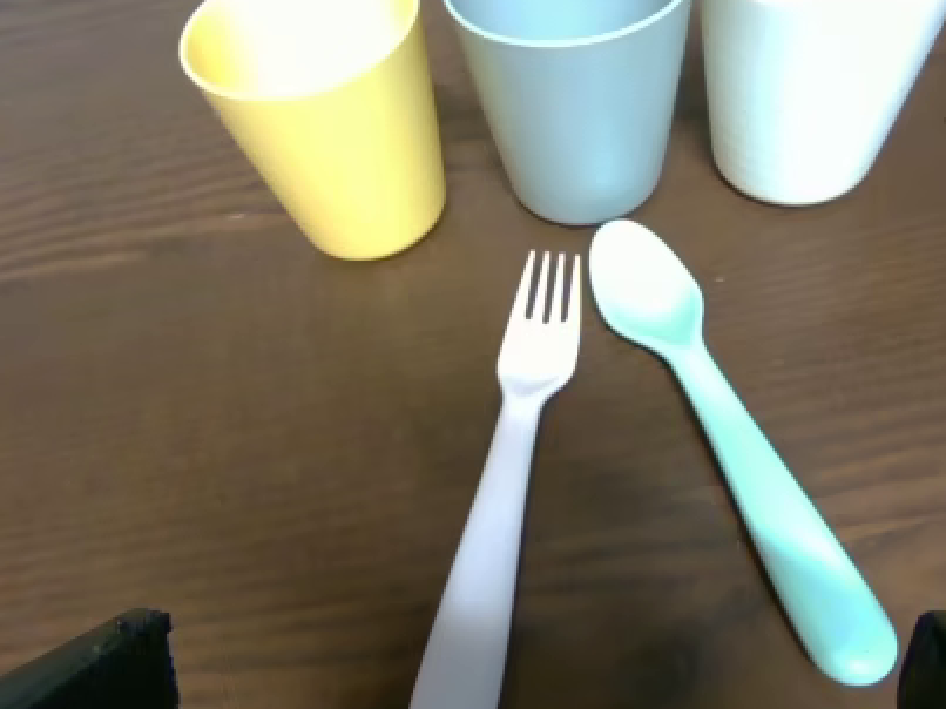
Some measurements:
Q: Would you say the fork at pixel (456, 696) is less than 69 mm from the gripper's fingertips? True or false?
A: False.
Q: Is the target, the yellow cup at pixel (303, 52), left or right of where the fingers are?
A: Left.
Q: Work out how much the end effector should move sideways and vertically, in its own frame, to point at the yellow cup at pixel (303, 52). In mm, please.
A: 79 mm to the left / 59 mm up.
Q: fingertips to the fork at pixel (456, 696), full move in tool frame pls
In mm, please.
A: 18 mm to the left / 85 mm down / 69 mm forward.
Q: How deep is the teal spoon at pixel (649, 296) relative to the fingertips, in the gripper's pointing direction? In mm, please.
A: 169 mm.
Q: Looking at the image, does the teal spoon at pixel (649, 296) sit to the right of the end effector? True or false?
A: True.
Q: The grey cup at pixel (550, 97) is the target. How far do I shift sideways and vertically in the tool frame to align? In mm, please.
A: 7 mm to the right / 49 mm up.
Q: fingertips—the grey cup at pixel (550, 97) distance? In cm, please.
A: 17.9 cm.
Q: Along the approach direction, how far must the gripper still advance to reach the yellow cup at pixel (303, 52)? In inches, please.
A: 8.7 in.
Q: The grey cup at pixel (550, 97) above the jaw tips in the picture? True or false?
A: True.
